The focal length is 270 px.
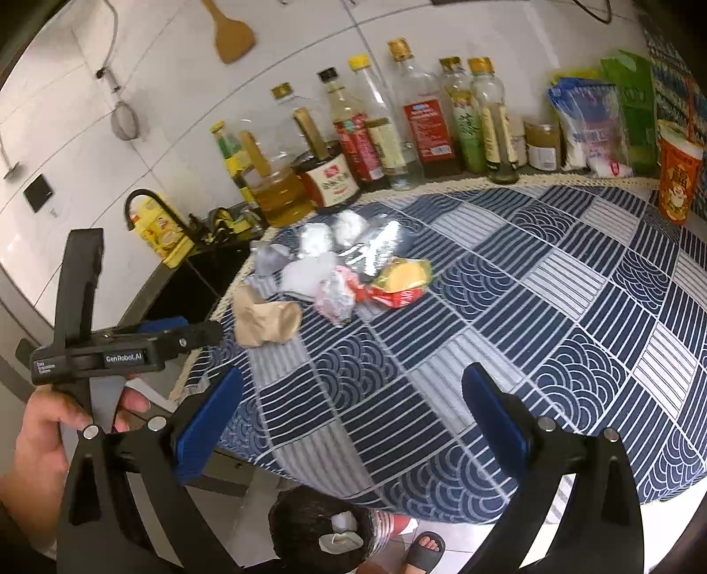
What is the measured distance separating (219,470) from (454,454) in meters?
1.144

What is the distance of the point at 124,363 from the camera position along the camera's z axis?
0.399 feet

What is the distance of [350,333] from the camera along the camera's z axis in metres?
0.287

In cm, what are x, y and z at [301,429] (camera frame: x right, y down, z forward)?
(-4.6, 12.9, 22.9)

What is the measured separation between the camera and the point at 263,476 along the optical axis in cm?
100.9

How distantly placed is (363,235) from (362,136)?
224 mm

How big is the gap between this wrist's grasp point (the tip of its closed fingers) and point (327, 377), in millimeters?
141

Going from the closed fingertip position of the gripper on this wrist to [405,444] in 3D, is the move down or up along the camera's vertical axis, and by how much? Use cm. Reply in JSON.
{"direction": "down", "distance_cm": 8.2}

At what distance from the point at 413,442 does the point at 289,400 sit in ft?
0.439

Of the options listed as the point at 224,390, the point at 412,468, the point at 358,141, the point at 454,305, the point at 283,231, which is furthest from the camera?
the point at 283,231

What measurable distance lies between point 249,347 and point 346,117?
386mm

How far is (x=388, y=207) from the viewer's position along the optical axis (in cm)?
42.5

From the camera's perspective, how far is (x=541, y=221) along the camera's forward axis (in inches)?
10.54

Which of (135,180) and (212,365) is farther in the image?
(135,180)

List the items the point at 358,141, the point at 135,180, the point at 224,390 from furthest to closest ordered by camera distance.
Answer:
the point at 135,180 > the point at 358,141 > the point at 224,390

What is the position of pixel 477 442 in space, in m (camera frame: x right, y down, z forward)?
(0.094, 0.111, 0.163)

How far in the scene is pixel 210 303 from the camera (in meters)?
0.823

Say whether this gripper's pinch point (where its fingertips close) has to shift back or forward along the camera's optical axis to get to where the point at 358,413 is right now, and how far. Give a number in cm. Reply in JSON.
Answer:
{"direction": "forward", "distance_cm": 9.2}

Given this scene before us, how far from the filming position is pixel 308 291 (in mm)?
323

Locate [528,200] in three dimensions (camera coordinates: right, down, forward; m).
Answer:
(0.247, -0.129, 0.302)

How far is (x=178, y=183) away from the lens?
27.17 inches

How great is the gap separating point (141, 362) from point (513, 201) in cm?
43.5

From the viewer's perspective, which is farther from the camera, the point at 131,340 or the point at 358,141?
the point at 358,141

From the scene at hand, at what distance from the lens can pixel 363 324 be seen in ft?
0.940

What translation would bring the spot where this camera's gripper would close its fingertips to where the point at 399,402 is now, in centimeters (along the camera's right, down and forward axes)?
(4.0, 5.5, 8.4)

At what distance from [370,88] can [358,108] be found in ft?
0.165

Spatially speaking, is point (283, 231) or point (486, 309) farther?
point (283, 231)
